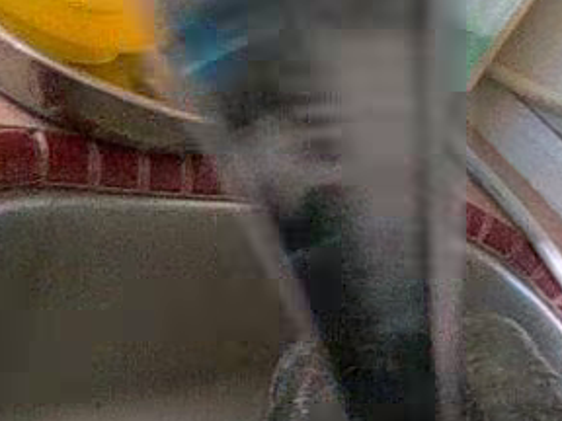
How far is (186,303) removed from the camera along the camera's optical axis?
0.345 m

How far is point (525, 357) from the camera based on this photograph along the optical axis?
73mm

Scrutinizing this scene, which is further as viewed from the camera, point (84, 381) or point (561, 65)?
point (561, 65)

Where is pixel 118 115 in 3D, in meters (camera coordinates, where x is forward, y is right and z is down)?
(0.286, -0.057, -0.033)

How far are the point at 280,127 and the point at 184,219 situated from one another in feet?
0.853

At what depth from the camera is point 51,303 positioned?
0.292 metres

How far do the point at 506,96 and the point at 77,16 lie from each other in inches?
12.66

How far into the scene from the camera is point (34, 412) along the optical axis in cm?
32.3

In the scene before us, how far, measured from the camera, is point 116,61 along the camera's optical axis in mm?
304

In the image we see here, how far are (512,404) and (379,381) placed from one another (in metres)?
0.016

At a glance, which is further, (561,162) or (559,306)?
(561,162)

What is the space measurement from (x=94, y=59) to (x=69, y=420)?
0.504 ft

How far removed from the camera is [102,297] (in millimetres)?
309

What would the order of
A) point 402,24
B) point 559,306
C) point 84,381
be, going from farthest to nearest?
1. point 559,306
2. point 84,381
3. point 402,24

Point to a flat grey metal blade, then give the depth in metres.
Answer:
[303,75], 0.053 metres

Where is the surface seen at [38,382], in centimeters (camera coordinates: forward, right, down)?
(31.3, -9.7, 6.9)

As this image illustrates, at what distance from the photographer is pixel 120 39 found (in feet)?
0.969

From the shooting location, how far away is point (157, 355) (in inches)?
13.98
